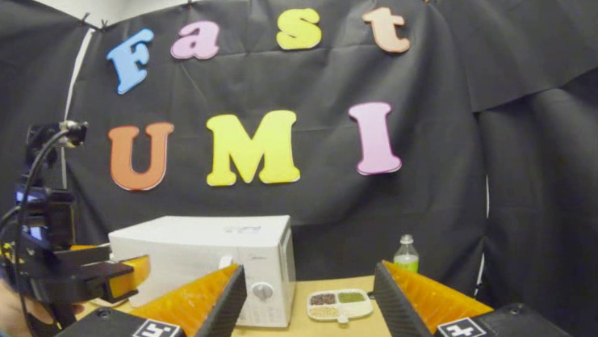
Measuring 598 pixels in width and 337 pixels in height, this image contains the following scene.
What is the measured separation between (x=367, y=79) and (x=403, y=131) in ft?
0.885

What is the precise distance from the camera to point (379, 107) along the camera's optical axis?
3.004ft

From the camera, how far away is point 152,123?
919 millimetres

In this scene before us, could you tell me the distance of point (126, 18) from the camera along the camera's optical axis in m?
0.928

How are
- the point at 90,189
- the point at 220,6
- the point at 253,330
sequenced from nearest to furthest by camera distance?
the point at 253,330 → the point at 90,189 → the point at 220,6

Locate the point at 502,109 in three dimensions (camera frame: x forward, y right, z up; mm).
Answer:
(690, 732, 237)

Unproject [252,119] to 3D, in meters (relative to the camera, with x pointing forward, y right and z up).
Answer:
(0.951, -0.178, 0.212)

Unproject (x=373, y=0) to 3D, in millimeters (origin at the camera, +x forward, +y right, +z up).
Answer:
(945, 354, 907)

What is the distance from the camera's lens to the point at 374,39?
933mm

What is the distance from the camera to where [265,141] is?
94.1cm

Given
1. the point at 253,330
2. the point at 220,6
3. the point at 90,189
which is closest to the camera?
the point at 253,330

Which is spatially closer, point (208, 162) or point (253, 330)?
point (253, 330)

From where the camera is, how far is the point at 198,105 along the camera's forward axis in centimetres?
94.9

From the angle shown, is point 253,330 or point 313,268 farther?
point 313,268

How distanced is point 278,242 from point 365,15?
3.586 feet

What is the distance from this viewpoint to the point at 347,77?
92.7 centimetres

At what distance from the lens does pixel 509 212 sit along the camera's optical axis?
0.685 meters

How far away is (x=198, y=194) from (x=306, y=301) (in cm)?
58.0

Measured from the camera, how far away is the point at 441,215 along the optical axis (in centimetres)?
86.9

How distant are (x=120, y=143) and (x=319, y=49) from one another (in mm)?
934

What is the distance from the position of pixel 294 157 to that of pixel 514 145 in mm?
812

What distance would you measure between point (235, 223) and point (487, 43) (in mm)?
1151
